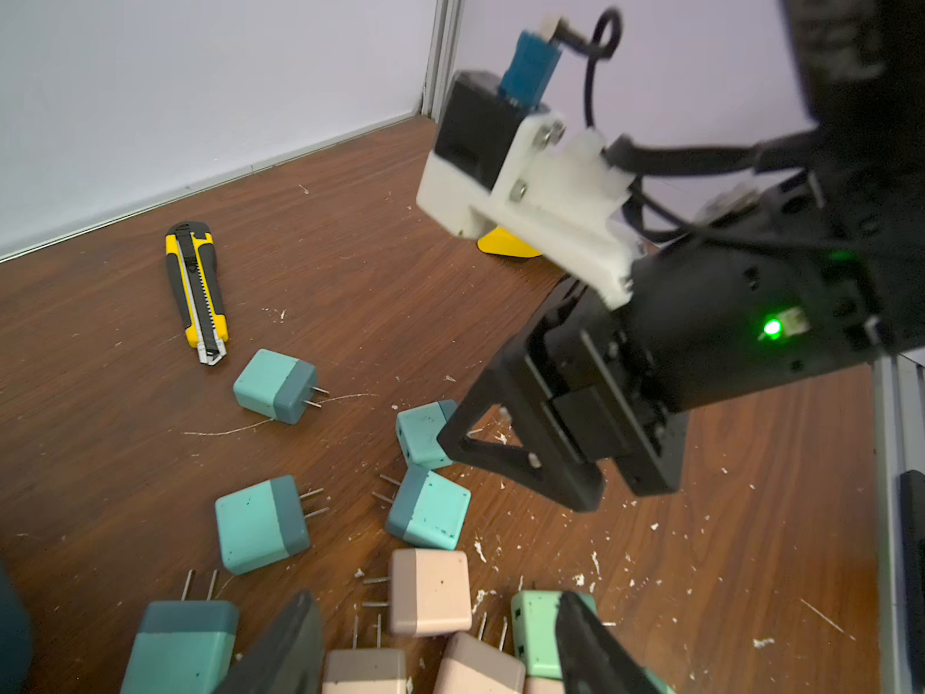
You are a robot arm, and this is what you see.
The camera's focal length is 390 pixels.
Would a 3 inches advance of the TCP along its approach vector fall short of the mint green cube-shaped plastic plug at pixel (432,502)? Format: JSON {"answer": true}
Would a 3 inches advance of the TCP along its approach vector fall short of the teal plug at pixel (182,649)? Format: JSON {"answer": false}
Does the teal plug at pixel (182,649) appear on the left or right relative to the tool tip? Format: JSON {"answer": "left"}
